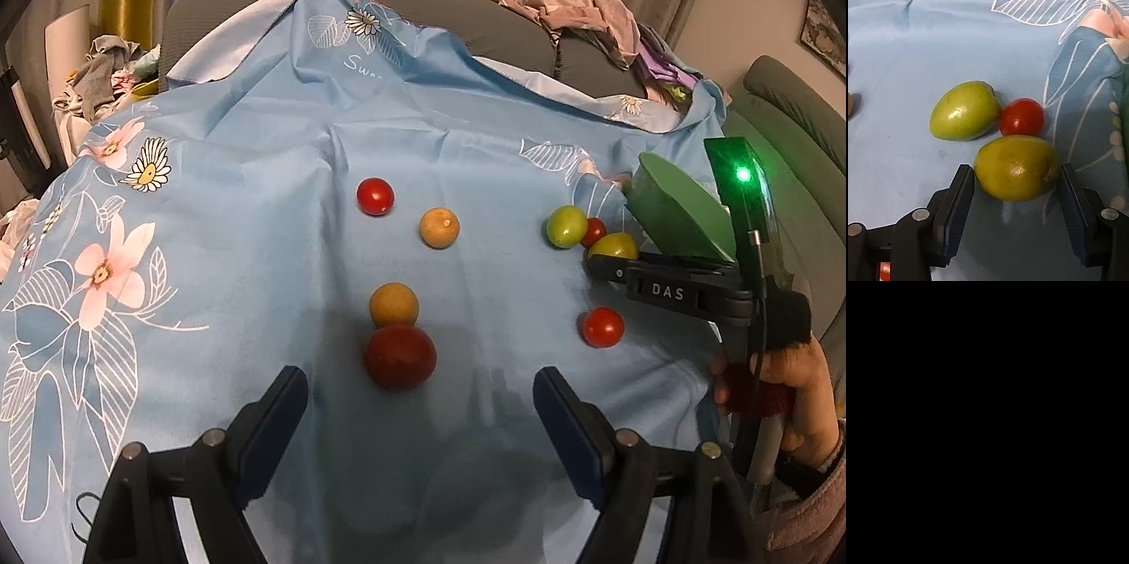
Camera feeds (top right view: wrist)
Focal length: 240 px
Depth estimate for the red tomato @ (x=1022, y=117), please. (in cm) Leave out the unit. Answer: 13.2
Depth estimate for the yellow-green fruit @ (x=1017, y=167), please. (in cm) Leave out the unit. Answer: 10.0
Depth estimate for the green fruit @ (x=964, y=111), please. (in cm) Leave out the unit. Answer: 12.8
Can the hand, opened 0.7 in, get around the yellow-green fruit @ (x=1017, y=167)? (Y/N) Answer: N.
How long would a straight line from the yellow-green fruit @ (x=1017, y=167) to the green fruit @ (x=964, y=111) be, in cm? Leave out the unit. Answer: 4.7
